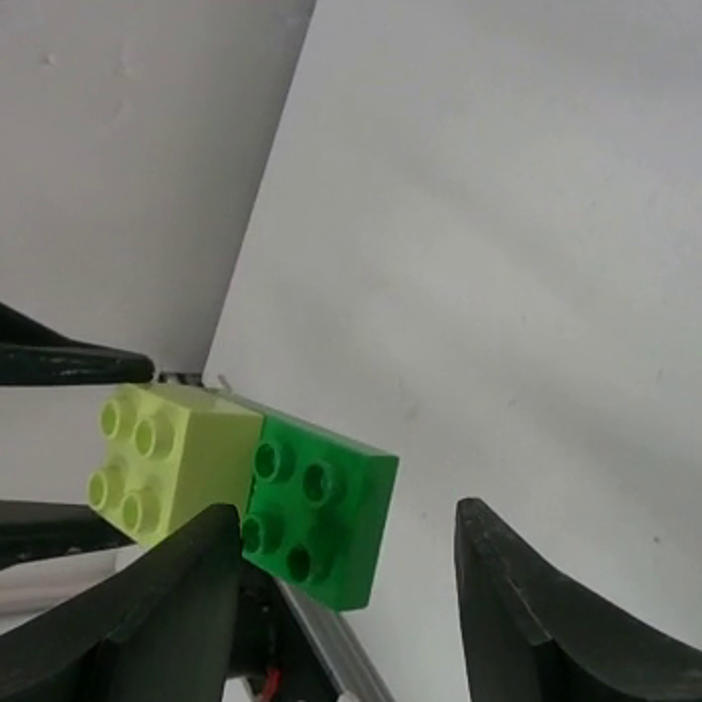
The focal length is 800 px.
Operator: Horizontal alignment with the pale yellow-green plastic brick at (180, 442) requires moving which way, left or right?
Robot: Left
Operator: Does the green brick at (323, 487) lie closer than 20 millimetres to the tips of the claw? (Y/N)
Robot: Y
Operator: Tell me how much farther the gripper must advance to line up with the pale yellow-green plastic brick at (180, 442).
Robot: About 0.7 inches
